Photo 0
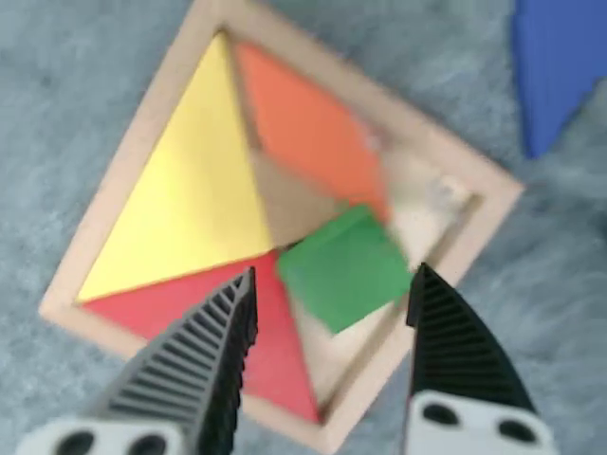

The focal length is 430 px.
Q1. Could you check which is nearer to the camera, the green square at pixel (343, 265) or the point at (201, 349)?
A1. It's the point at (201, 349).

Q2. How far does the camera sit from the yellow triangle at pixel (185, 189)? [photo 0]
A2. Estimated at 5.5 inches.

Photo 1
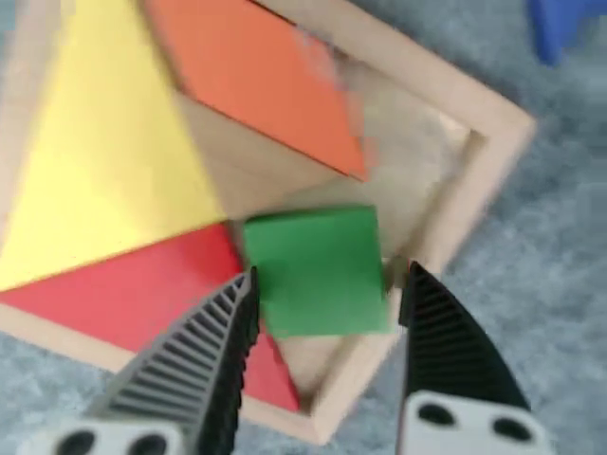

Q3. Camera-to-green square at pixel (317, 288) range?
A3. 4.7 inches.

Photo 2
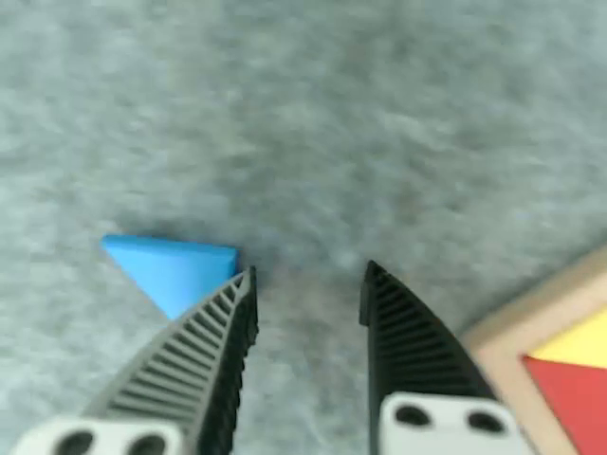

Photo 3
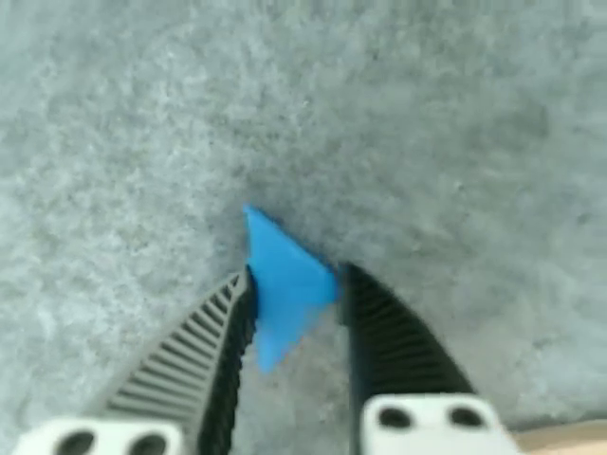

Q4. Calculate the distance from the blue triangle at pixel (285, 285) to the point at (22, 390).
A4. About 3.3 inches, straight-line.

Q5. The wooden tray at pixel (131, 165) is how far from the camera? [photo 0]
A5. Approximately 5.4 inches.

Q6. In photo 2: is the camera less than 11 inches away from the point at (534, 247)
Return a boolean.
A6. True

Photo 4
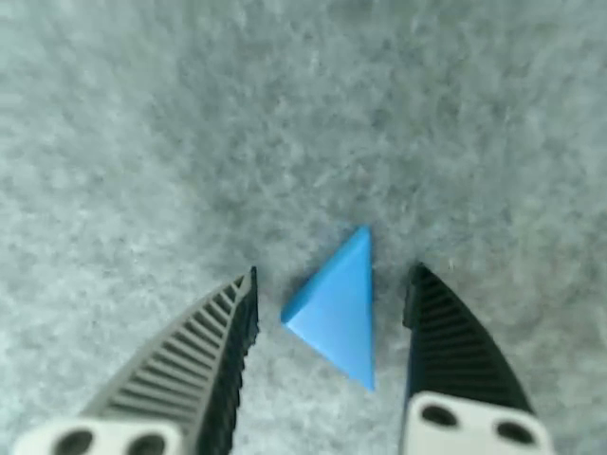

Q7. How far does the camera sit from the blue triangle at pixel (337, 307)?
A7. The camera is 4.5 inches from the blue triangle at pixel (337, 307).

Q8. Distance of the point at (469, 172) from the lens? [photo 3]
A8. 4.6 inches from the camera.

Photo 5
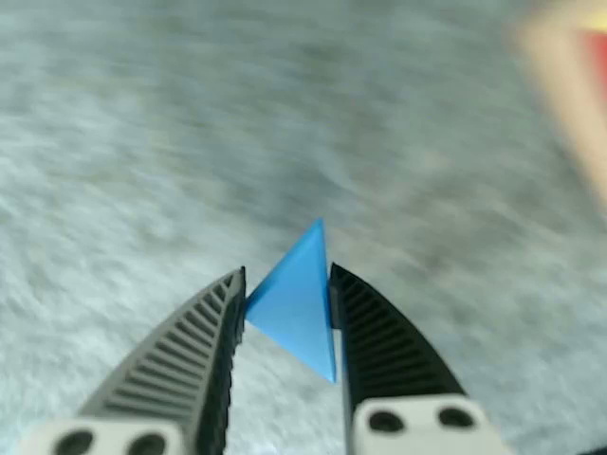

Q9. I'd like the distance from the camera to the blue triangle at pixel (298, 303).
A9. Roughly 4.6 inches.

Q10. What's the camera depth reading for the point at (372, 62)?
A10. 4.3 inches.

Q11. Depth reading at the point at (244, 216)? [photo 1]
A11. Around 4.6 inches.

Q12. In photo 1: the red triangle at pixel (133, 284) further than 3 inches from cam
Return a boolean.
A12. True

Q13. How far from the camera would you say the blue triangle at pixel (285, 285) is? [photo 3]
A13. About 4.6 inches.

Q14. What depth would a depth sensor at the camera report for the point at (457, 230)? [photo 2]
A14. It's roughly 4.7 inches from the lens.

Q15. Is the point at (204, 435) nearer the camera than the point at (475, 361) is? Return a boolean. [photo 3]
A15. True

